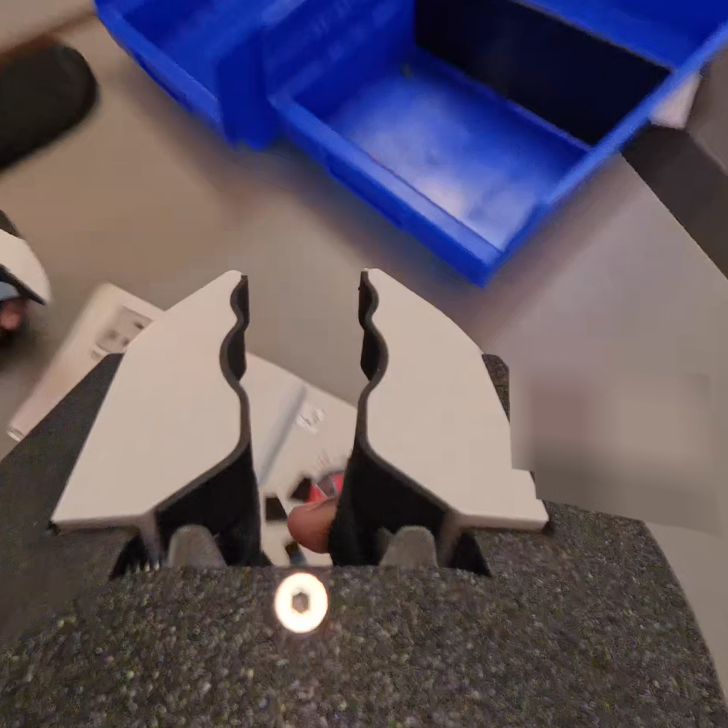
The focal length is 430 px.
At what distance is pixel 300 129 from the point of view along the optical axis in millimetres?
282

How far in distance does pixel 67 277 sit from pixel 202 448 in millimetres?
353

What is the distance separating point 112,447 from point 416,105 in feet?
1.197

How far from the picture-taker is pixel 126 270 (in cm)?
32.8

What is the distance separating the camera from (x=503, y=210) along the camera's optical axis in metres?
0.315

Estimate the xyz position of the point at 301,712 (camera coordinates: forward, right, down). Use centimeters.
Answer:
(4.7, -0.7, 3.3)

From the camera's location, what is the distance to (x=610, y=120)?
0.954 ft

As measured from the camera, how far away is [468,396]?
0.291 feet

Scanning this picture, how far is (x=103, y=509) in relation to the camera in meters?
0.062

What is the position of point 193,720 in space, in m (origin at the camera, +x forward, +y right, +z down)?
(0.045, -0.017, 0.034)

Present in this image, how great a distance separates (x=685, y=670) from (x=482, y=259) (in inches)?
8.50

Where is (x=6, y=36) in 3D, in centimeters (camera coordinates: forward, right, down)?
(37.8, -38.8, -35.5)

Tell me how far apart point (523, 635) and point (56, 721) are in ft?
0.158

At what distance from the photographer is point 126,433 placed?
0.237 ft

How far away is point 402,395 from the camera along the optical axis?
0.087 metres

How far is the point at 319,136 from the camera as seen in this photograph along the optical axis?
0.279 metres
